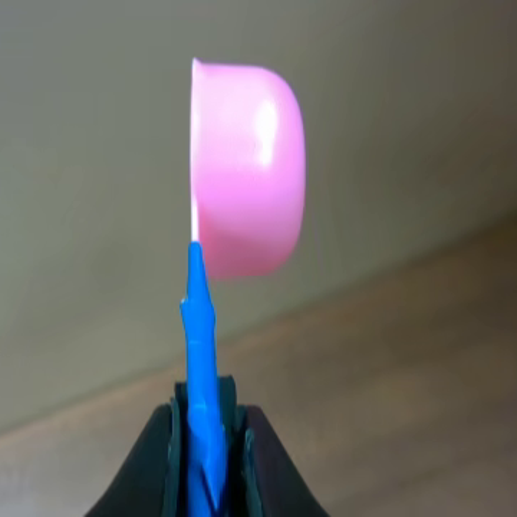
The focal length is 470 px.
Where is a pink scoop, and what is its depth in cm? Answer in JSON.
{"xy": [247, 122], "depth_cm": 13.7}
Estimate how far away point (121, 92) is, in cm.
38.2
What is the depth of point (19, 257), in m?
0.457
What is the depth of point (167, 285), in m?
0.532
